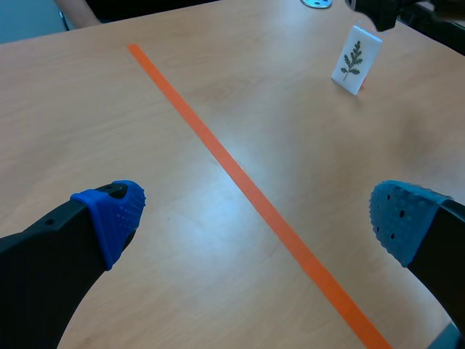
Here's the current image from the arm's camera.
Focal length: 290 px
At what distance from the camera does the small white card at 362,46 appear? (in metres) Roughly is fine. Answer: 0.43 m
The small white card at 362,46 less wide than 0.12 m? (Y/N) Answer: Y
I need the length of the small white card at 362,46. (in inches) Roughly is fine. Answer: 3 in
